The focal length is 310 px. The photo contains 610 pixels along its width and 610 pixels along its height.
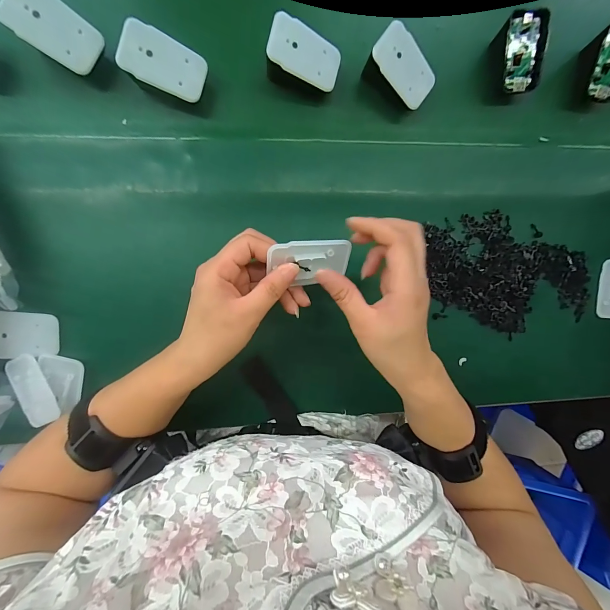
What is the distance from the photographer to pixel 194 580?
14.2 cm

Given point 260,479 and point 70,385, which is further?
point 70,385

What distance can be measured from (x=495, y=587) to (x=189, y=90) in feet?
1.407

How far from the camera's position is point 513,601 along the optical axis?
6.95 inches

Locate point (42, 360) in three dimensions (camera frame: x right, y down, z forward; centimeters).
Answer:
(-25.2, 5.3, 29.7)

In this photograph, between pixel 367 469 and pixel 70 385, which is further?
pixel 70 385

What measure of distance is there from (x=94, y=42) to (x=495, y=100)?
1.333 feet

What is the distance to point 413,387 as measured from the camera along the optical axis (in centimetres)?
24.6

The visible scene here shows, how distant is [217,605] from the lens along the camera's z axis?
142mm

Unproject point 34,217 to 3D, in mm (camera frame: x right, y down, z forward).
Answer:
(-254, -82, 291)

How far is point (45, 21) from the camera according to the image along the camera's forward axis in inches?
10.10

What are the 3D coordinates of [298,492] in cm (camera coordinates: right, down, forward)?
(-0.4, 11.2, 18.5)

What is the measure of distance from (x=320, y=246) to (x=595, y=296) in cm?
36.0

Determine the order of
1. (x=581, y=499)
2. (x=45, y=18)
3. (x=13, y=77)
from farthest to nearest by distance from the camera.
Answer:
(x=581, y=499)
(x=13, y=77)
(x=45, y=18)

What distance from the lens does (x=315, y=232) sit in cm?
33.6

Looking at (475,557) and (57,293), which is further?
(57,293)

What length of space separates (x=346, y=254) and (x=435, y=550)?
205mm

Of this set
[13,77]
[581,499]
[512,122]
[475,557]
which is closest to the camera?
[475,557]

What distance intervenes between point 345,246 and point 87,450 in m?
0.256

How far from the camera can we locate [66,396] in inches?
11.90

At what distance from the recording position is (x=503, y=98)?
0.348 m

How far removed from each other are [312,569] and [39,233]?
353 mm

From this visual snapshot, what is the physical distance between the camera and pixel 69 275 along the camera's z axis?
0.302 metres
